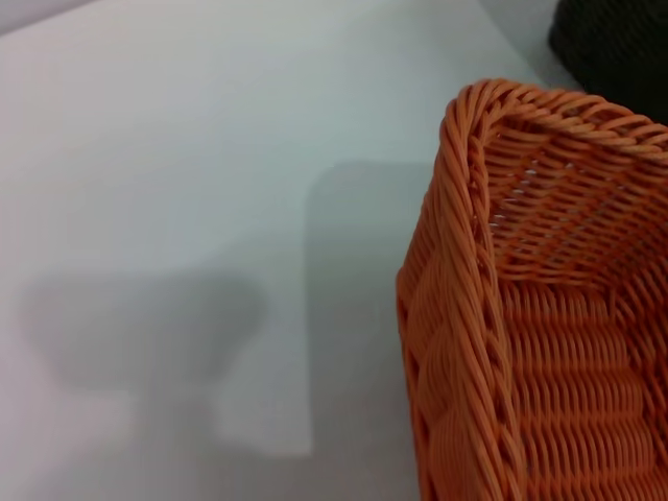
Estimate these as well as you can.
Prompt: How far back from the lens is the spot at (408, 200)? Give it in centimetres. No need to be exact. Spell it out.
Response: Thirty-seven centimetres.

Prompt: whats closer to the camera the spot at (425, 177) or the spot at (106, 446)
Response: The spot at (106, 446).

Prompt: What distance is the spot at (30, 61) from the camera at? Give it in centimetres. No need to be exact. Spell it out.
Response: Thirty-eight centimetres.

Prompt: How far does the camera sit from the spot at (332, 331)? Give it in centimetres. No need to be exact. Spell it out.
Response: Thirty-three centimetres.

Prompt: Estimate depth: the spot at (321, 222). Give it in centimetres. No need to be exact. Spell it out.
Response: Thirty-six centimetres.

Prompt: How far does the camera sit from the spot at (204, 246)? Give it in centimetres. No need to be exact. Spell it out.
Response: Thirty-four centimetres.

